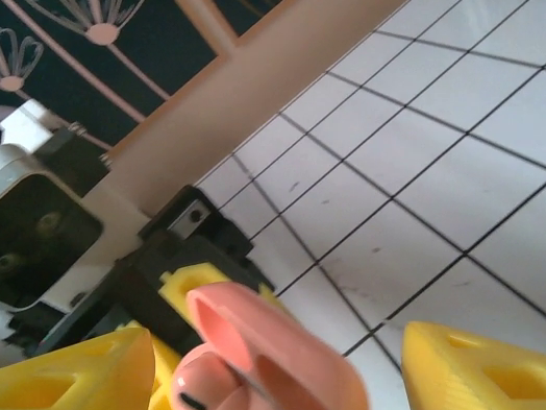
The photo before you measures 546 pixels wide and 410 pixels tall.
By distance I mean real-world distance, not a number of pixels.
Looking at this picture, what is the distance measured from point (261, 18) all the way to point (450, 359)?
676 millimetres

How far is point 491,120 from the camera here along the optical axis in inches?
16.05

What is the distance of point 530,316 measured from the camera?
284 mm

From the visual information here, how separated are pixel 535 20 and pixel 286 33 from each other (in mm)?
363

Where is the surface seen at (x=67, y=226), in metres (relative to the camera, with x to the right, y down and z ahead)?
(-0.069, 0.007, 0.137)

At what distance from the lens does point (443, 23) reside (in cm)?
55.8

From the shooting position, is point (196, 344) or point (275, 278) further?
point (275, 278)

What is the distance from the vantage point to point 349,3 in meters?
0.697

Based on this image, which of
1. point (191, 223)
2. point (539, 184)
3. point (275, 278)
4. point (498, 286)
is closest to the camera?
point (191, 223)

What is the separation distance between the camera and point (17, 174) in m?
0.120

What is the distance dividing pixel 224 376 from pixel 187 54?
24.40 inches

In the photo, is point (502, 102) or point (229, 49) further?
point (229, 49)

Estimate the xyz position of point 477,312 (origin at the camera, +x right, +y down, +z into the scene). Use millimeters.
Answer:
(151, 79, 305)

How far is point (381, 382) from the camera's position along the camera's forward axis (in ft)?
1.025

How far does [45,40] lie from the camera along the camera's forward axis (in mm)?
567

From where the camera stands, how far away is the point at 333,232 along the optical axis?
17.11 inches

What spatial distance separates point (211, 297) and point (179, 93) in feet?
2.012

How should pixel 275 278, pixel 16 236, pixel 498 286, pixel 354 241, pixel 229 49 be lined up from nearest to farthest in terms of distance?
1. pixel 16 236
2. pixel 498 286
3. pixel 354 241
4. pixel 275 278
5. pixel 229 49

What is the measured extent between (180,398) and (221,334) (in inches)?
0.73

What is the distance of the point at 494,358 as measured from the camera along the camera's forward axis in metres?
0.072

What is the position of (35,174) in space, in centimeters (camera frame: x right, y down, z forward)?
(-7.1, -0.9, 12.1)

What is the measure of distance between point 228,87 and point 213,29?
0.094 m

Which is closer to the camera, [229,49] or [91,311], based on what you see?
[91,311]
